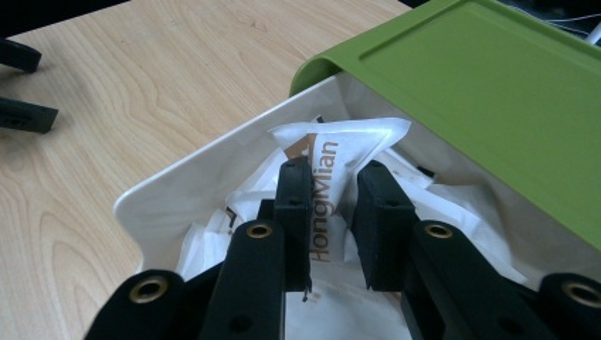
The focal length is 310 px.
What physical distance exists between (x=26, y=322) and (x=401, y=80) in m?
0.252

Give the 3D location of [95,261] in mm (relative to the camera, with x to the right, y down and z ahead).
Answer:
(-138, 61, 206)

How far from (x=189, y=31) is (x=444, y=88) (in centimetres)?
32.1

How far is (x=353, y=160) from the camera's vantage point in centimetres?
9.8

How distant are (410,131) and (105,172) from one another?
0.759ft

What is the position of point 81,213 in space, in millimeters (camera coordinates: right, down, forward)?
(-161, 31, 225)

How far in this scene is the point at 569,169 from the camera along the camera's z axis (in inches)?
4.48

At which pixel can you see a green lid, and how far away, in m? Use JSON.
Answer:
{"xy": [489, 91], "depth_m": 0.139}

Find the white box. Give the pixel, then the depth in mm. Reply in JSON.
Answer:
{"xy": [177, 187], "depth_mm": 127}

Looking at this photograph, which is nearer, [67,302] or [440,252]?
[440,252]

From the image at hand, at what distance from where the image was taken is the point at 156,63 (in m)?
0.325

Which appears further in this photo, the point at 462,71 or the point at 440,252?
the point at 462,71

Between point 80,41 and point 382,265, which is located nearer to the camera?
point 382,265

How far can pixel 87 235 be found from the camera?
0.708 feet

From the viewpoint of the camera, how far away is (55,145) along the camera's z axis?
0.257 metres

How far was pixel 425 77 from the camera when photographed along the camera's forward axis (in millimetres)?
141

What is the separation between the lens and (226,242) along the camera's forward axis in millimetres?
149

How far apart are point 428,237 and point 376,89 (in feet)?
0.251

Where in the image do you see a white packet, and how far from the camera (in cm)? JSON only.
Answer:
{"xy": [333, 160], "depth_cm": 9.8}

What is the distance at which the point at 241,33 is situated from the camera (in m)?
0.363
